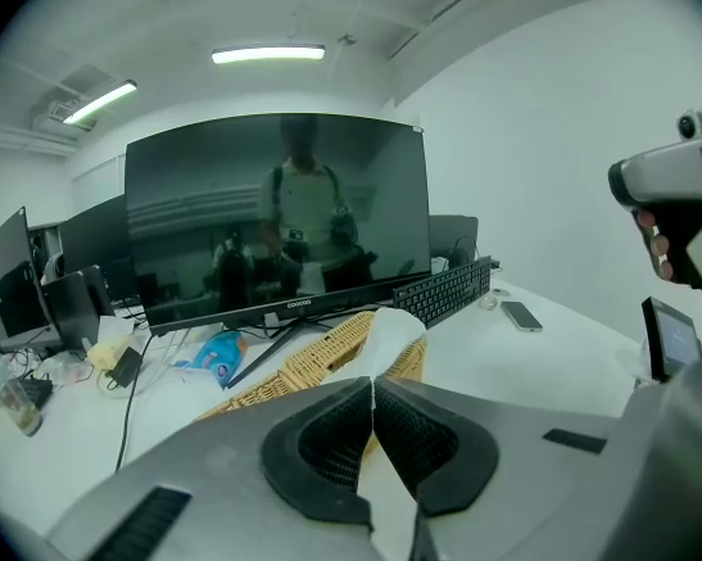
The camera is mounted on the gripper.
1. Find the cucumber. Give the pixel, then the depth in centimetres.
This image doesn't seem to have a cucumber in it.
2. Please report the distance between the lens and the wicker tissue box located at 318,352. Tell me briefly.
The camera sees the wicker tissue box located at 318,352 at a depth of 25.3 centimetres.
